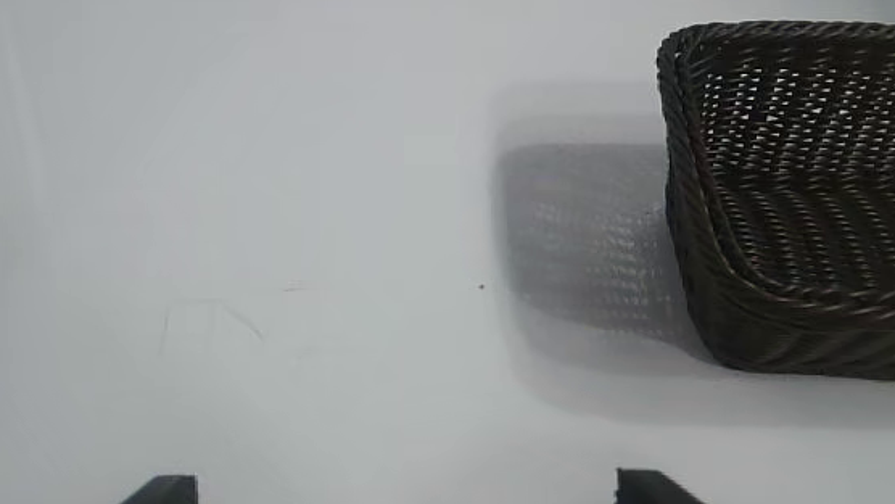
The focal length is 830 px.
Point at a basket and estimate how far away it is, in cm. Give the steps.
Location: (792, 118)
Endpoints: (788, 23), (788, 371)
Span in pixels = 371 - 23 = 348 px
Real span ≈ 19.4 cm
Distance = focal length · real span / span in pixels = 830 · 19.4 / 348 = 46.3 cm
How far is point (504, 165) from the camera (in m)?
0.53
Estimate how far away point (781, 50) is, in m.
0.46
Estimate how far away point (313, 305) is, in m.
0.45
